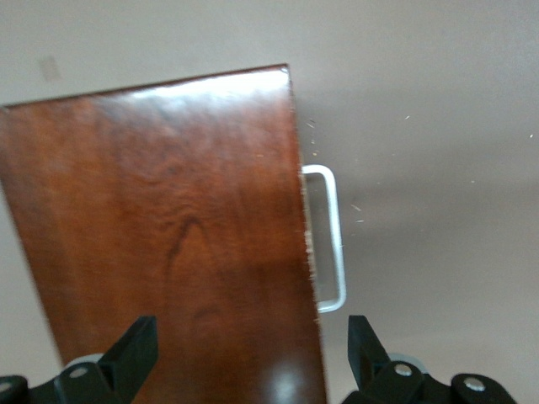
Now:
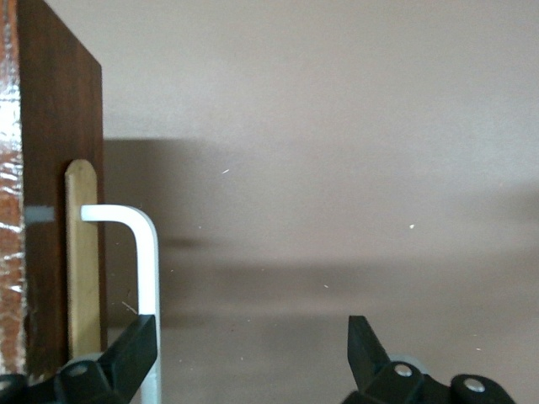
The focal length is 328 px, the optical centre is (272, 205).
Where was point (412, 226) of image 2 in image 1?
[531, 136]
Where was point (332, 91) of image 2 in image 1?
[478, 47]
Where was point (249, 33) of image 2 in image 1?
[419, 15]
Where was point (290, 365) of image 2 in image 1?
[452, 230]
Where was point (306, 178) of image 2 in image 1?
[460, 111]
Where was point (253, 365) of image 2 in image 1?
[429, 232]
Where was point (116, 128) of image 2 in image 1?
[339, 97]
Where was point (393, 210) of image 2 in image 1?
[520, 124]
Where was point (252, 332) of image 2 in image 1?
[428, 213]
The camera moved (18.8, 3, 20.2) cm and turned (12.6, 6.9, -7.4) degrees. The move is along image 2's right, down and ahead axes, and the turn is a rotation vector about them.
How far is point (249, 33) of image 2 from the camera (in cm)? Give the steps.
Same point in image 1: (419, 15)
Lens distortion: small
Without the rotation = (419, 15) rotated by (-12.6, -6.9, 7.4) degrees = (379, 122)
Disparity in x = 379 - 249 = 130 px
Pixels from centre = 379 - 272 = 107 px
Depth = (focal length × move right - pixels from centre × move ahead) / disparity = (328 × 18.8 - 107 × 20.2) / 130 = (6166.4 - 2161.4) / 130 = 4005 / 130 = 30.8 cm
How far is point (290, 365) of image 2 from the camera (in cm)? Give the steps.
Same point in image 1: (452, 230)
Lens distortion: small
Without the rotation = (452, 230) rotated by (-12.6, -6.9, 7.4) degrees = (402, 322)
Disparity in x = 402 - 290 = 112 px
Pixels from centre = 402 - 272 = 130 px
Depth = (focal length × move right - pixels from centre × move ahead) / disparity = (328 × 18.8 - 130 × 20.2) / 112 = (6166.4 - 2626) / 112 = 3540.4 / 112 = 31.6 cm
